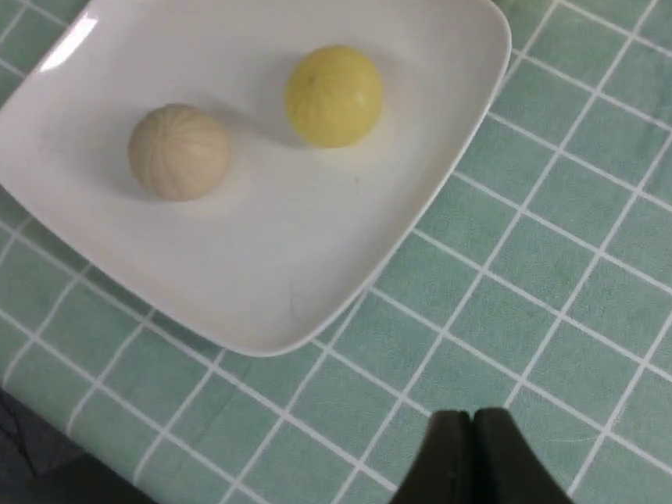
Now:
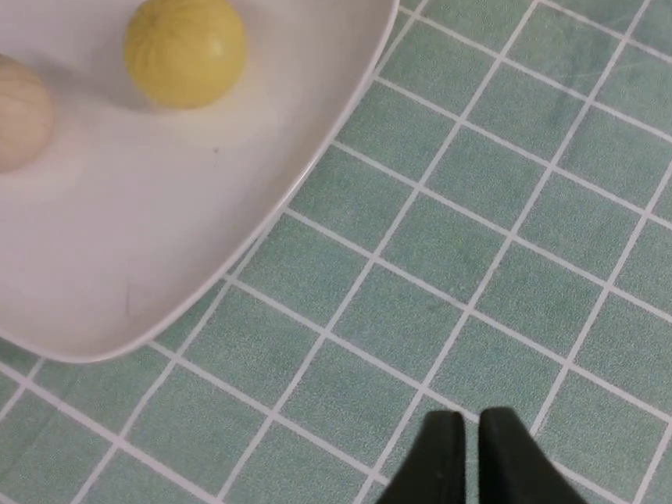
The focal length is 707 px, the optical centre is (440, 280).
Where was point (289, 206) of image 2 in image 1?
[415, 227]
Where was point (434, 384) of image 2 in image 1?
[531, 376]
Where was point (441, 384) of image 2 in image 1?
[536, 377]
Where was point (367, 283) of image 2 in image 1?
[478, 291]
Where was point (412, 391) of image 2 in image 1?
[513, 381]
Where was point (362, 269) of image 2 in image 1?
[474, 280]
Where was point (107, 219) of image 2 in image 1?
[272, 236]
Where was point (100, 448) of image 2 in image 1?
[270, 419]
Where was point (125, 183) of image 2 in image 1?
[284, 206]
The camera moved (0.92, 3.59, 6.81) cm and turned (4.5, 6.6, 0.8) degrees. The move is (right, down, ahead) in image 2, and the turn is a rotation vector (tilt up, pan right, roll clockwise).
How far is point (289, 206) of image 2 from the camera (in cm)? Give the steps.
Match in image 1: (415, 227)
Lens distortion: small
Corrected for the turn = (415, 227) rotated by (-4.5, -6.6, -0.8) degrees = (333, 283)
Disparity in y = 283 - 206 = 77 px
Pixels from centre = 283 - 280 = 3 px
Depth = (focal length · move down - pixels from centre · move ahead) / disparity = (707 · 3.59 - 3 · 6.81) / 77 = (2538.13 - 20.43) / 77 = 2517.7 / 77 = 32.7 cm
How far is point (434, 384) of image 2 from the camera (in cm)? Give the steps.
Match in image 1: (531, 376)
Lens distortion: small
Corrected for the turn = (531, 376) rotated by (-4.5, -6.6, -0.8) degrees = (451, 432)
Disparity in y = 432 - 384 = 48 px
Pixels from centre = 432 - 280 = 152 px
Depth = (focal length · move down - pixels from centre · move ahead) / disparity = (707 · 3.59 - 152 · 6.81) / 48 = (2538.13 - 1035.12) / 48 = 1503.01 / 48 = 31.3 cm
